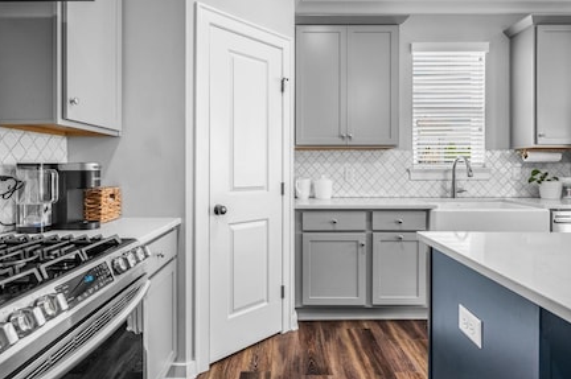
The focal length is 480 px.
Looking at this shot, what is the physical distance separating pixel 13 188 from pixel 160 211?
29.6 inches

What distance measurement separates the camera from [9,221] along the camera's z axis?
2210 mm

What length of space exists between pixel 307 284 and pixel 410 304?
80 centimetres

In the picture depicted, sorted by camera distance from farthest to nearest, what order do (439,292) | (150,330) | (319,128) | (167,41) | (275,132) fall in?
(319,128) → (275,132) → (167,41) → (150,330) → (439,292)

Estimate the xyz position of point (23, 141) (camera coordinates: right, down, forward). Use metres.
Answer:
(-1.26, -0.23, 2.31)

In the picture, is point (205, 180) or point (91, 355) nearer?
point (91, 355)

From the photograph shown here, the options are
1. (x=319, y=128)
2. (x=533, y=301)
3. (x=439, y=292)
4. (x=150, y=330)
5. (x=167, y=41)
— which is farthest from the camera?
(x=319, y=128)

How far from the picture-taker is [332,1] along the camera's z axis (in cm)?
426

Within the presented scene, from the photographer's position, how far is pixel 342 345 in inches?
128

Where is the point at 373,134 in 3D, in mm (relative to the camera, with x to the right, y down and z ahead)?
(734, -466, 4005)

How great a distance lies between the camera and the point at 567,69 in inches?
156

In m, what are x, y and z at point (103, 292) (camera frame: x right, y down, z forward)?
(-0.56, 0.32, 1.50)

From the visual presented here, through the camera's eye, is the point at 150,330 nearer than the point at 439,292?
No

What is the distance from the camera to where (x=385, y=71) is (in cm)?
395

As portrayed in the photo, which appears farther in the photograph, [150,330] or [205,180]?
[205,180]

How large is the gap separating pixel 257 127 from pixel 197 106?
529mm

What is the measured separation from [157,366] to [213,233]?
0.79 meters

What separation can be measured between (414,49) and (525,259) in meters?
3.30

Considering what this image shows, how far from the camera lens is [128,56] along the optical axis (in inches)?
105

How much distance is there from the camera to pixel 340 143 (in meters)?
4.01

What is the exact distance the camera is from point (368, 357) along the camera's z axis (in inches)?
120

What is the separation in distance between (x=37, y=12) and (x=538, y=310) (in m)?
2.13

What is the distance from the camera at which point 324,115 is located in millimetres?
3992
